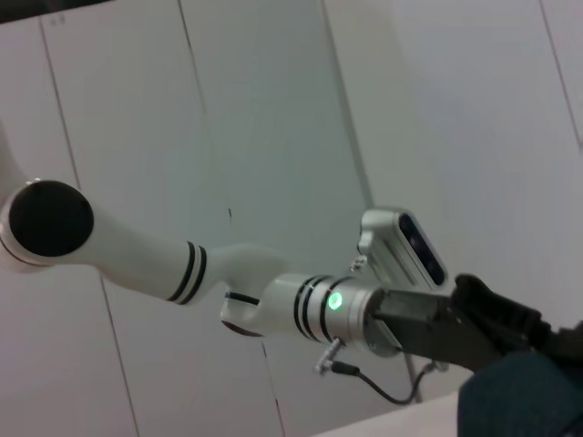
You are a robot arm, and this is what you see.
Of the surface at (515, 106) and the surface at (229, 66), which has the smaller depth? the surface at (515, 106)
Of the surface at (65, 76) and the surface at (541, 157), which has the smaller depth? the surface at (541, 157)
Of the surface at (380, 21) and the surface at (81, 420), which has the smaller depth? the surface at (380, 21)
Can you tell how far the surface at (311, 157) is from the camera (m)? about 1.5 metres
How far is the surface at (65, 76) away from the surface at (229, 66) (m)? about 0.4 metres
